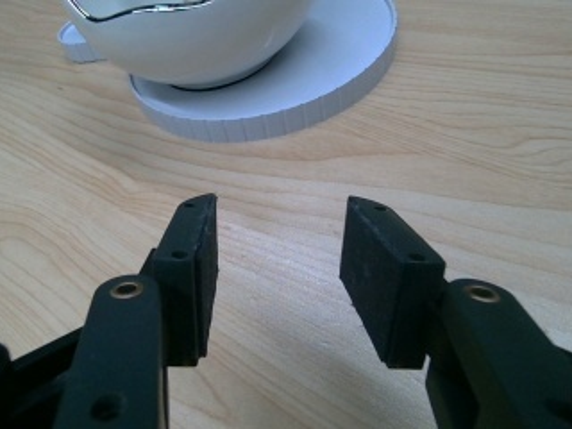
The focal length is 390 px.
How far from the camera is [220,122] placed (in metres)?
0.195

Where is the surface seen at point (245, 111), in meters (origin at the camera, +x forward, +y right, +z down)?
(0.195, -0.021, -0.052)

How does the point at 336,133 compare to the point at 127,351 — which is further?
the point at 336,133

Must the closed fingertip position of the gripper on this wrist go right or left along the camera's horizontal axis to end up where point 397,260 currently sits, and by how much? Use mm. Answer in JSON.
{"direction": "right", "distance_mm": 24}

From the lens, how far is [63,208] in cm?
19.2

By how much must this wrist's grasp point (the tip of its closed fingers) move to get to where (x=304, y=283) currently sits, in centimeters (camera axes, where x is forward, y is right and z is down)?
(3.8, 0.9, 1.8)

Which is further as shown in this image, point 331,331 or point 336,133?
point 336,133

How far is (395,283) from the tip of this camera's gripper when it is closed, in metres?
0.041

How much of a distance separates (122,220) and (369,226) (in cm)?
13.3

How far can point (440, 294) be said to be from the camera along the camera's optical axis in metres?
0.079

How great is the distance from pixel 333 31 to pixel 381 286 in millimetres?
188

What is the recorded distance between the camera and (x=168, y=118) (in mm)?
208

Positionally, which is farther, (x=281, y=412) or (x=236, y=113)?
(x=236, y=113)

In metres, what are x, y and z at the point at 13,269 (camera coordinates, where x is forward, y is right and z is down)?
(0.172, -0.130, 0.026)

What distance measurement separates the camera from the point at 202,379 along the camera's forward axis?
13.3cm

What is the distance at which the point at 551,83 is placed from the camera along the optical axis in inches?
7.79

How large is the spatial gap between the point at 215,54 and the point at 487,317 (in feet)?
0.503

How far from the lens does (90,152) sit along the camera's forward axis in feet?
0.711

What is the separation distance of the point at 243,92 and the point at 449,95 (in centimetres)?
10.4

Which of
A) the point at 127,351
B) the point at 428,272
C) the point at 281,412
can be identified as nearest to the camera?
the point at 127,351

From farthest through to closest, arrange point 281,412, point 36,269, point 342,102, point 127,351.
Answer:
point 342,102
point 36,269
point 281,412
point 127,351

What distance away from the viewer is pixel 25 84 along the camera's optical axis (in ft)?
0.913

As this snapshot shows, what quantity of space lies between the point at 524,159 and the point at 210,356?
0.151m

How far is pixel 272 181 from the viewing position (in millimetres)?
183

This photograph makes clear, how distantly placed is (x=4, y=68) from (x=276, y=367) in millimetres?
335

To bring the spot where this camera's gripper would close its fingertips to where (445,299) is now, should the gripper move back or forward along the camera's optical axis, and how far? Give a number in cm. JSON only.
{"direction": "back", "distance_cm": 3.7}

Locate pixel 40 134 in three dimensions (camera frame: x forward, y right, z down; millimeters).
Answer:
(235, -159, -52)
